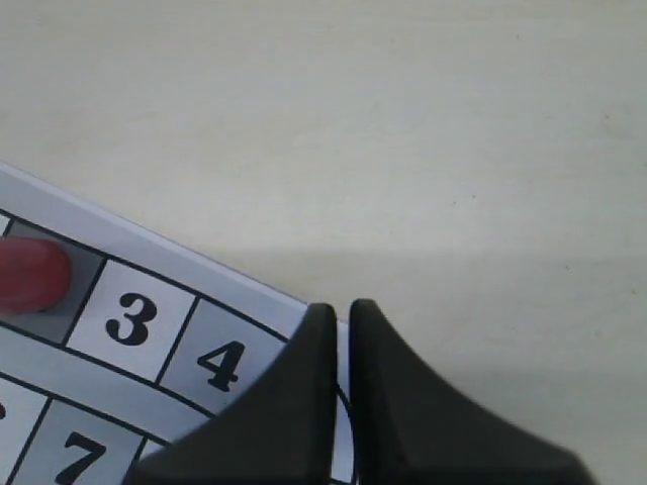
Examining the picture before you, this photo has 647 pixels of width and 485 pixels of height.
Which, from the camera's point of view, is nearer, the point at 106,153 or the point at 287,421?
the point at 287,421

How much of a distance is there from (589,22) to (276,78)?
0.156 metres

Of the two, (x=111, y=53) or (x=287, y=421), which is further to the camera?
(x=111, y=53)

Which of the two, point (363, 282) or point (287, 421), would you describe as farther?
point (363, 282)

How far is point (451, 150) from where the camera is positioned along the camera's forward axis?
0.782ft

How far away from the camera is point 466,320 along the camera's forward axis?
0.233 m

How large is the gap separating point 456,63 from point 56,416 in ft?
0.807

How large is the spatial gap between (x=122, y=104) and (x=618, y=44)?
0.240 m

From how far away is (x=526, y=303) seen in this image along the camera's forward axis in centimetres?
23.4

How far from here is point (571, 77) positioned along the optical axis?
24.3 cm

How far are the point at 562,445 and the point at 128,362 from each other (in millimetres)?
201

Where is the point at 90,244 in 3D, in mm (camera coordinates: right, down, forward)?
(-106, 10, 229)

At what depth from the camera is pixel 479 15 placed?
244mm

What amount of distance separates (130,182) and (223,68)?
0.069 meters

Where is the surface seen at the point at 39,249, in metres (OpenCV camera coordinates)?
(-0.119, 0.011, 0.212)

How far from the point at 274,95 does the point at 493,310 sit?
0.144m

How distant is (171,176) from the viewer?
23.3 centimetres

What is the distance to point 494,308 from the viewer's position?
0.234 m

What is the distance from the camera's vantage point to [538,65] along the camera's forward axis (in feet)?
0.798

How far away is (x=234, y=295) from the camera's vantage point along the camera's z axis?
229 mm

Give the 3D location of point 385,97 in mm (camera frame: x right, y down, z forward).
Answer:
(30, -60, 239)
